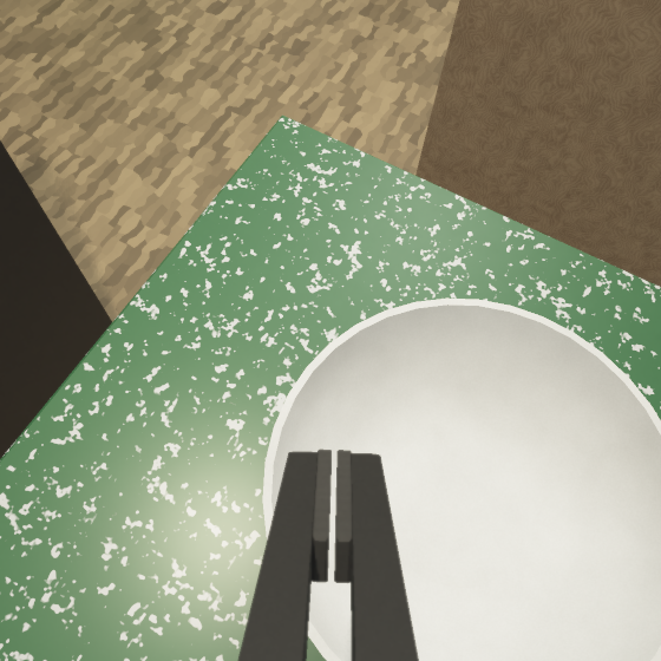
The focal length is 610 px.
- Which of these is closer to the viewer: the spot at pixel (443, 208) or the spot at pixel (104, 548)?
- The spot at pixel (104, 548).
- Please report the distance between the lens and the bowl located at (491, 482).
- 9.9 inches.
- What's the camera's distance to the spot at pixel (23, 27)?
- 59.4 inches.
